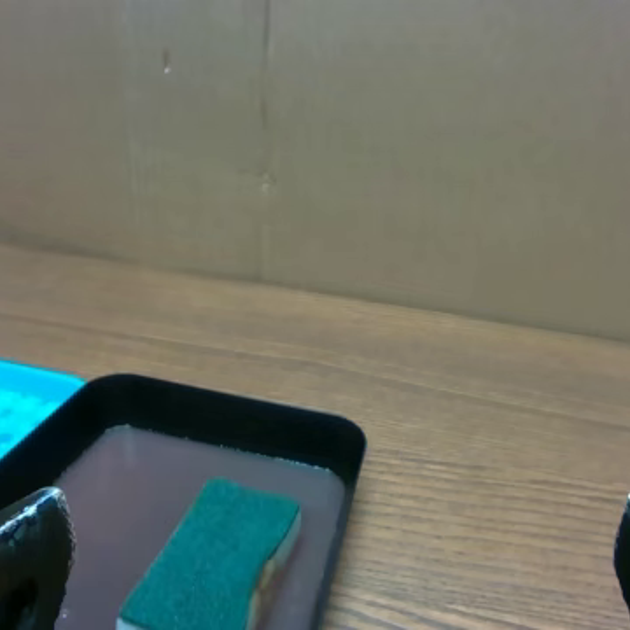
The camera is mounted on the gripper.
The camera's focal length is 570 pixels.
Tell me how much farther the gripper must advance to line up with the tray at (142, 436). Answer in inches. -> 9.5
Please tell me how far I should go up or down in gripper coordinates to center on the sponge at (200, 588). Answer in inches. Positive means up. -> -5.7
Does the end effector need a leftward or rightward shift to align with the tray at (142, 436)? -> left
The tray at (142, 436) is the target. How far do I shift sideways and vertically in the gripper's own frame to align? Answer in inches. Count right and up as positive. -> (-5.4, -6.5)
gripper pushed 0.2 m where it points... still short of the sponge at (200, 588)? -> no
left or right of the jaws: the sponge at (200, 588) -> left
